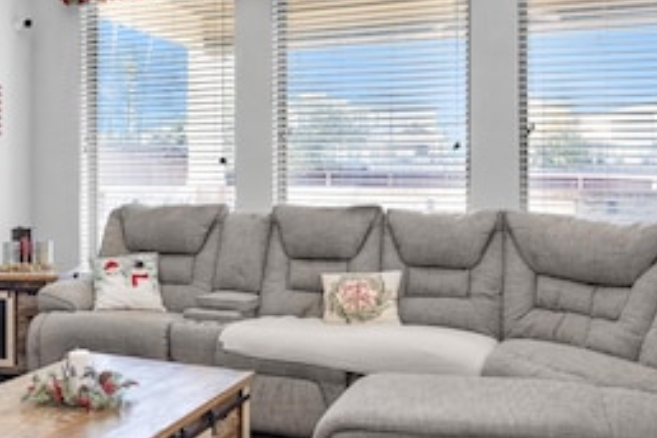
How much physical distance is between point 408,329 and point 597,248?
862mm

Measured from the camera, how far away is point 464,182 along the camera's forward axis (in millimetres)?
4347

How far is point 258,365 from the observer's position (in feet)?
11.5

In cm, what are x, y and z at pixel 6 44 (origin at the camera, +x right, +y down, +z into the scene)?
(-202, -109, 463)

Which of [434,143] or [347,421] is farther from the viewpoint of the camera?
[434,143]

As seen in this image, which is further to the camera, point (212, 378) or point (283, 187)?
point (283, 187)

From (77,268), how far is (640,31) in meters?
3.41

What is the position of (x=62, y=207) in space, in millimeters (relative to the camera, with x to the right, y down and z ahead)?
(-1730, -72, 4893)

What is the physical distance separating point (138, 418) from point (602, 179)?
281 centimetres

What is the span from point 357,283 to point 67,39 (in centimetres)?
253

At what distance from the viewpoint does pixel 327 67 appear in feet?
14.8

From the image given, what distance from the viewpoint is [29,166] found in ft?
16.2

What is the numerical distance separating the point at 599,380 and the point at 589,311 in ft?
2.15

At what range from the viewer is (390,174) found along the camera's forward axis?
445 cm

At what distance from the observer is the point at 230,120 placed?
4.65 meters

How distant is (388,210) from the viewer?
13.7 ft

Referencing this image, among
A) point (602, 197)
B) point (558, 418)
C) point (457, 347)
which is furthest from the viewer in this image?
point (602, 197)

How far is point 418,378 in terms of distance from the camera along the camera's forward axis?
2902 mm

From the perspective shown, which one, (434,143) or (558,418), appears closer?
(558,418)

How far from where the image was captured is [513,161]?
427cm

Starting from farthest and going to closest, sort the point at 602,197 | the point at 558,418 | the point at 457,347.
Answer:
the point at 602,197 → the point at 457,347 → the point at 558,418

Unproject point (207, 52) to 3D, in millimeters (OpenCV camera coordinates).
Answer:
(-740, -1006, 4661)

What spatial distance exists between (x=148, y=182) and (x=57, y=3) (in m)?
1.33
